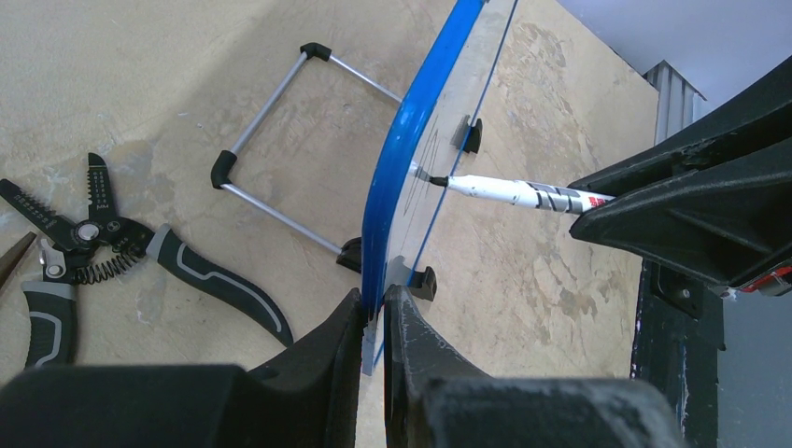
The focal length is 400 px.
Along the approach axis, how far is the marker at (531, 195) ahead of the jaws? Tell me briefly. Something like 0.030m.
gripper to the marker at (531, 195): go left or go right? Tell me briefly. Right, no doubt.
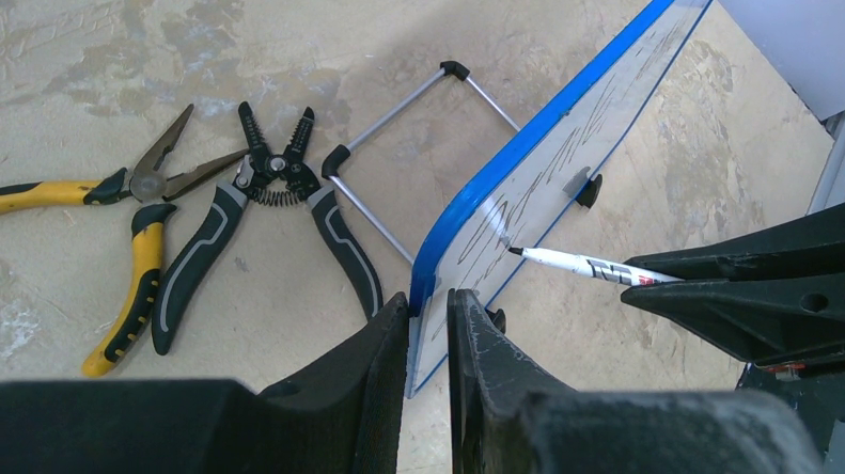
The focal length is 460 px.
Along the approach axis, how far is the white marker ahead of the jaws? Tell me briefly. Something like 0.053m.
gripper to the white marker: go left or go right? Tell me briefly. Right, no doubt.
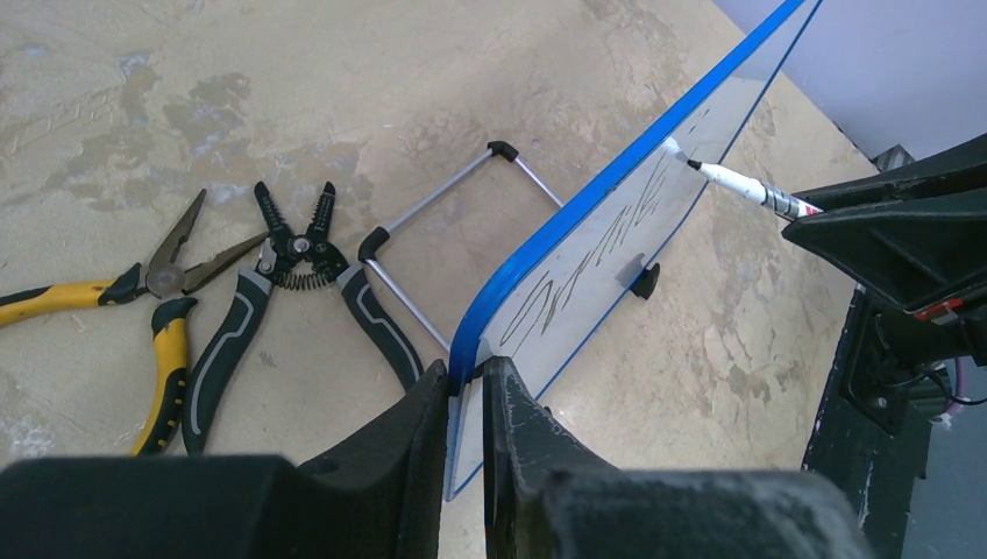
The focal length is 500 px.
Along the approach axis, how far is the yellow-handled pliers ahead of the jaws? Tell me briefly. Something like 0.101m.
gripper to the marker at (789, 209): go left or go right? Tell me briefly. Right, no doubt.
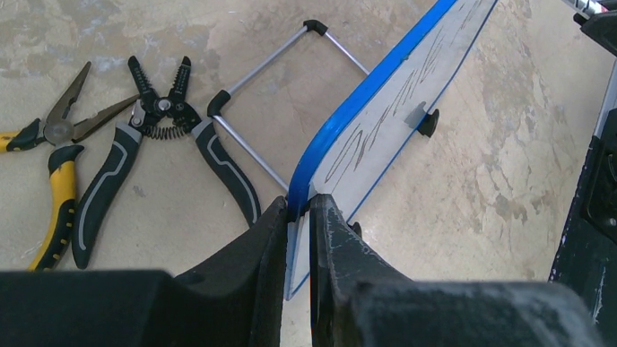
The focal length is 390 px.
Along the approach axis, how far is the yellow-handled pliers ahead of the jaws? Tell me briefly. Something like 0.104m.
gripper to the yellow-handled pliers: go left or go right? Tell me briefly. Left, no doubt.
